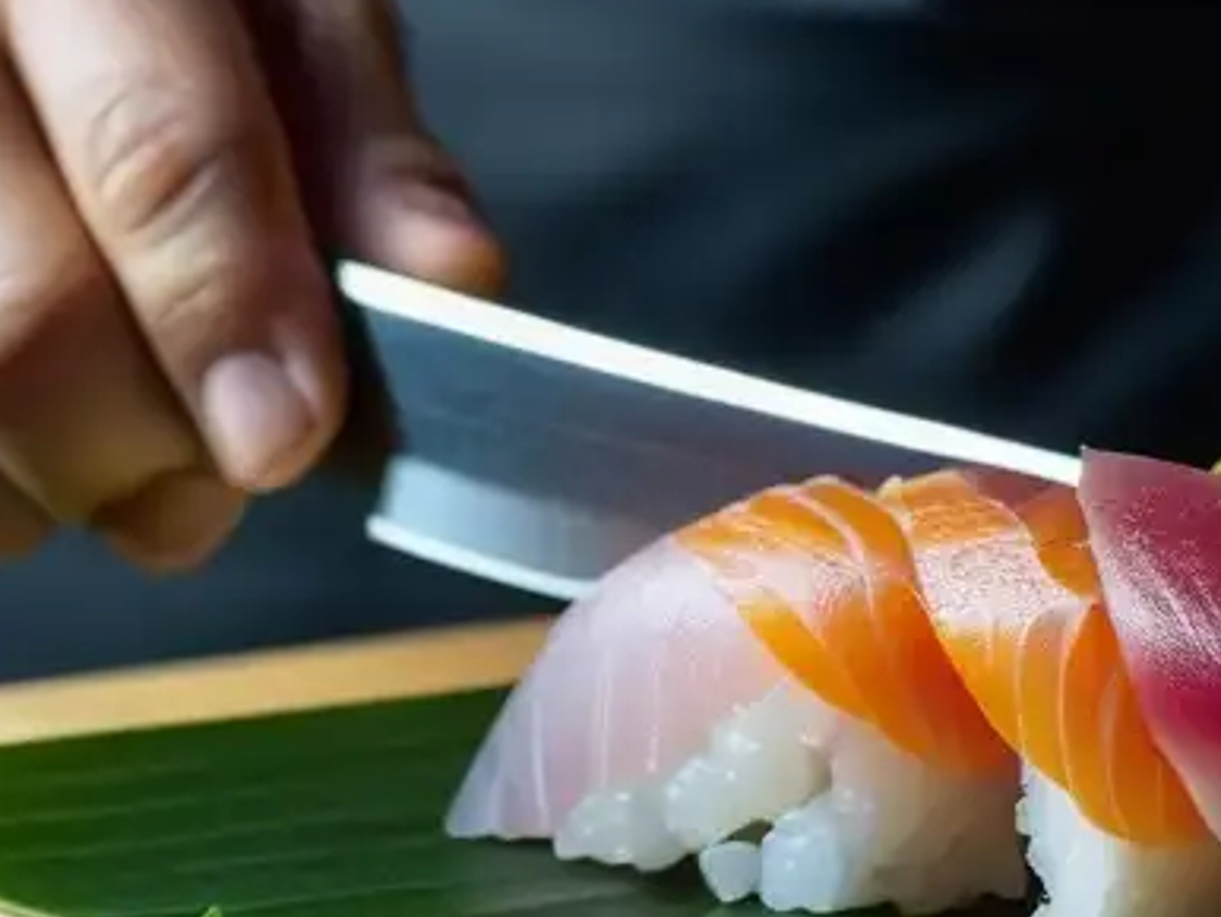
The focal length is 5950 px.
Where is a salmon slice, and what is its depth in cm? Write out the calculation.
Pixel: (1042, 649)
Edges: (934, 475), (1159, 845)
Apparent size = √((1159 - 934)² + (845 - 475)²) = 433 px
True size ≈ 4.8 cm
Distance from the camera = focal length · true size / apparent size = 5950 · 4.8 / 433 = 66.0 cm
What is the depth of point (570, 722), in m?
0.700
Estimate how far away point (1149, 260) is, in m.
0.959
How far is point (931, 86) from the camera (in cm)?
92.2
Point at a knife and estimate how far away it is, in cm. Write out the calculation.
Pixel: (589, 434)
Edges: (349, 415), (1067, 475)
Apparent size = √((1067 - 349)² + (475 - 415)²) = 721 px
True size ≈ 9.1 cm
Distance from the camera = focal length · true size / apparent size = 5950 · 9.1 / 721 = 75.1 cm
